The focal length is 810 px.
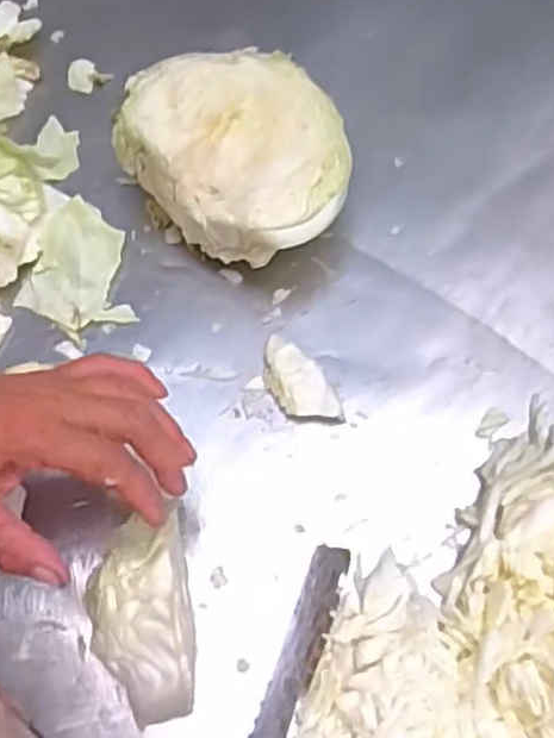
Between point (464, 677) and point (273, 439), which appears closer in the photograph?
point (464, 677)

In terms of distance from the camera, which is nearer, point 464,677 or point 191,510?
point 464,677

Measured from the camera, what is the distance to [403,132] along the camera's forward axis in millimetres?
618

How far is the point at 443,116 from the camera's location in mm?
624

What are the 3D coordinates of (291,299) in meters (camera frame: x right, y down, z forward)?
(0.010, -0.049, 0.560)

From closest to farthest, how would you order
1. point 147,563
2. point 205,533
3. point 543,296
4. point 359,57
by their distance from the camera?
point 147,563, point 205,533, point 543,296, point 359,57

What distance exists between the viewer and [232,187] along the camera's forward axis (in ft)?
1.684

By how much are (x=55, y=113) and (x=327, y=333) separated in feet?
0.925

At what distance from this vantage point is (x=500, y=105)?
62.4 centimetres

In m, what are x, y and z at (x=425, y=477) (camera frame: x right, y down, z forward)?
(0.091, 0.066, 0.511)

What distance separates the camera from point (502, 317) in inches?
21.81

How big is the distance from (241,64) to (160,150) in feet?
0.323

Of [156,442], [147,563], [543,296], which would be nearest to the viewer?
[156,442]

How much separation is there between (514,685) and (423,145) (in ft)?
1.230

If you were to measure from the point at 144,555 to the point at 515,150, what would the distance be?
0.397 metres

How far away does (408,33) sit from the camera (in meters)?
0.662

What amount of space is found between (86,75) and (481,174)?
31.9 cm

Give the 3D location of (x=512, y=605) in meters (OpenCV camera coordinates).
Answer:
(0.126, 0.127, 0.457)

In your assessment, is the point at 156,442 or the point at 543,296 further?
the point at 543,296

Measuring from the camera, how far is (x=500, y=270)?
569 millimetres

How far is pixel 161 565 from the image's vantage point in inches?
17.02

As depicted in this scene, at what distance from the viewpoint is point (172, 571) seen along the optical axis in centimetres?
43.0

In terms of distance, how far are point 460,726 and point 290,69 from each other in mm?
415
